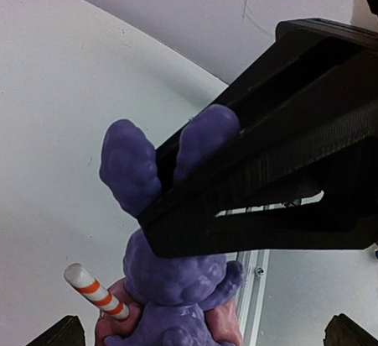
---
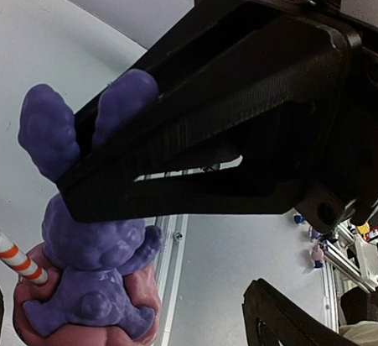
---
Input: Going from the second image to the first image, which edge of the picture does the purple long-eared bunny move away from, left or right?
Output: Left
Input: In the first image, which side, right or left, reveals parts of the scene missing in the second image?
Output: Left
